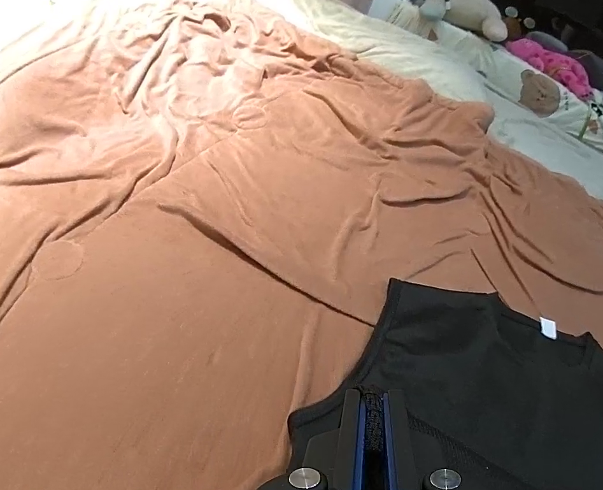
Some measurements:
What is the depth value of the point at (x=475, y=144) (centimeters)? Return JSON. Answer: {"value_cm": 68.0}
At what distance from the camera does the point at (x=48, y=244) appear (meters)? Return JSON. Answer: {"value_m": 0.312}
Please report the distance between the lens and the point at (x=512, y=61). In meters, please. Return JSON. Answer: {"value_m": 1.270}
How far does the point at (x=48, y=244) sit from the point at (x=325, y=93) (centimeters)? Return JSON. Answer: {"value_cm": 54.3}
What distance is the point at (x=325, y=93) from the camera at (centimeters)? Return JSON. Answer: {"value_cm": 69.4}
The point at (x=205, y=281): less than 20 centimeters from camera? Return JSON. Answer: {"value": false}
